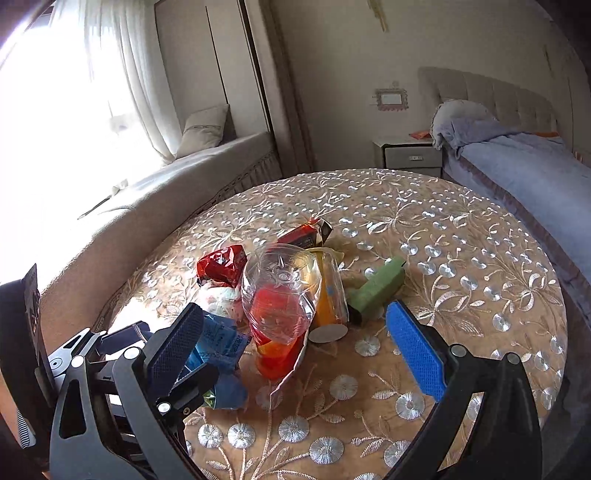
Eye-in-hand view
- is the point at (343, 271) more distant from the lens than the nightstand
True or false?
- false
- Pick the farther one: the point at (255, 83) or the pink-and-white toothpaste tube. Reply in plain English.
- I can't tell, because I don't see any pink-and-white toothpaste tube.
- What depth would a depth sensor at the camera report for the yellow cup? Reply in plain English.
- Looks like 19.8 cm.
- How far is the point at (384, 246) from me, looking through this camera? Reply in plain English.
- Estimated at 30.5 cm.
